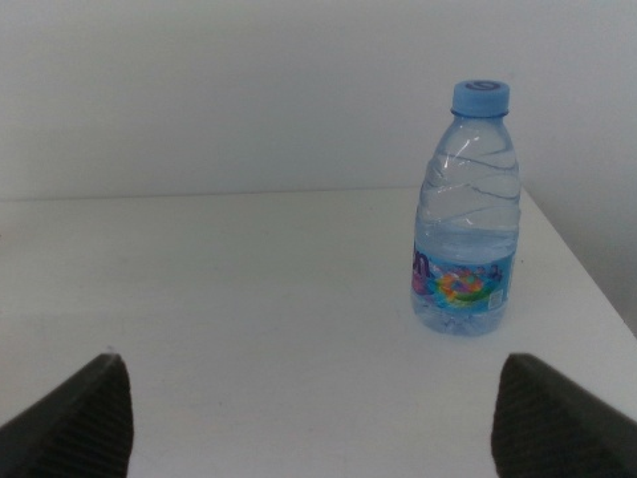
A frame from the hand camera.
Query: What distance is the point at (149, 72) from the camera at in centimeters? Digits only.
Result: 58.8
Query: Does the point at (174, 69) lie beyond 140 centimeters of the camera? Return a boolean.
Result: False
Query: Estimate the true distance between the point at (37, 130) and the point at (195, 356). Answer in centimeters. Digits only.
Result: 35.7
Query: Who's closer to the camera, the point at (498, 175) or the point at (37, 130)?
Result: point at (498, 175)
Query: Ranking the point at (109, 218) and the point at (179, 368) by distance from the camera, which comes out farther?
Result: point at (109, 218)
